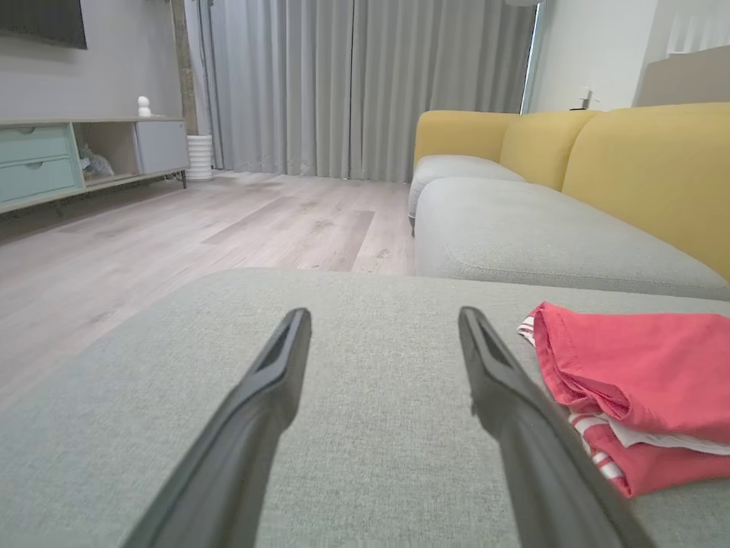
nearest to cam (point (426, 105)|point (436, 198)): point (436, 198)
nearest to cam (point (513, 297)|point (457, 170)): point (513, 297)
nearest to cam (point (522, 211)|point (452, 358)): point (452, 358)
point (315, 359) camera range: 30 cm
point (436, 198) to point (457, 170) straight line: 75 cm
